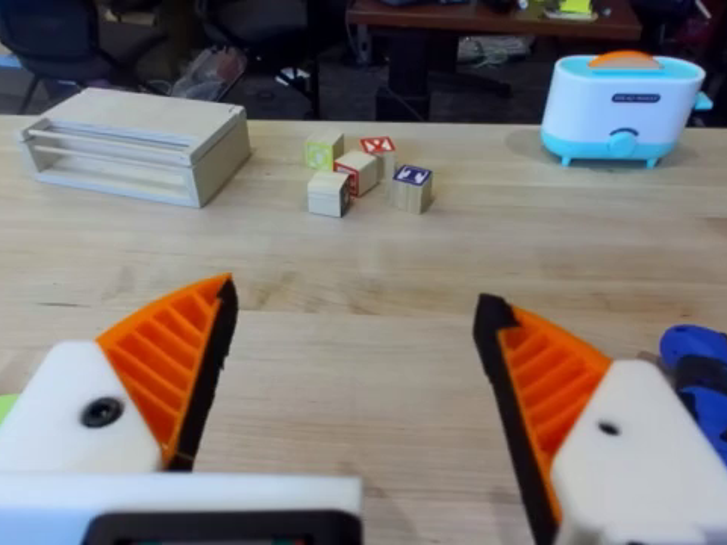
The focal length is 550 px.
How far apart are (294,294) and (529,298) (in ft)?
0.575

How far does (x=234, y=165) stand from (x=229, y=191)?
0.117 ft

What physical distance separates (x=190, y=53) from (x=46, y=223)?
8.872ft

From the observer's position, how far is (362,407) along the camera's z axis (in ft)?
1.120

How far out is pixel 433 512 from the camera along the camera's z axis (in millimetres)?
293

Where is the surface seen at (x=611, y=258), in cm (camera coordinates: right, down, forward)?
(20.0, -1.2, 45.3)

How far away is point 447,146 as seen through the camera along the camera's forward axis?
594 millimetres

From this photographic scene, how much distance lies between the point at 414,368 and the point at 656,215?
28.7 centimetres

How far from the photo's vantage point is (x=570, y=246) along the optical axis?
46.5cm

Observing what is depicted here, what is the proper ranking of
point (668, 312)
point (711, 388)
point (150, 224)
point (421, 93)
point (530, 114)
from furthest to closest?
point (530, 114), point (421, 93), point (150, 224), point (668, 312), point (711, 388)

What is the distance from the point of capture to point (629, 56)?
52.4 cm

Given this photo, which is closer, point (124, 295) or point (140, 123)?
point (124, 295)

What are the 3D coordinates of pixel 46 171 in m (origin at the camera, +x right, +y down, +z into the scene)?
(-0.310, -0.098, 0.531)

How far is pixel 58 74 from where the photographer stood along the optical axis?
195.8cm

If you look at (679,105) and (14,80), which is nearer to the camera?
(679,105)

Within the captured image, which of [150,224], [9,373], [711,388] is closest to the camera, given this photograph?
[711,388]

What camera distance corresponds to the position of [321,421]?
1.094ft

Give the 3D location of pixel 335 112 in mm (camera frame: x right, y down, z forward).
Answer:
(-138, -777, 2678)

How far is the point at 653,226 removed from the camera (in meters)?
0.486

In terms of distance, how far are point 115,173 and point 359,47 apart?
2839 millimetres

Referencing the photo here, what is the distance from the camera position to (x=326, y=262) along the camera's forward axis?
0.444 meters

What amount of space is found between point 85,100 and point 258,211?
23.2cm

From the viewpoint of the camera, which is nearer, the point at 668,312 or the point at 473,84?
the point at 668,312
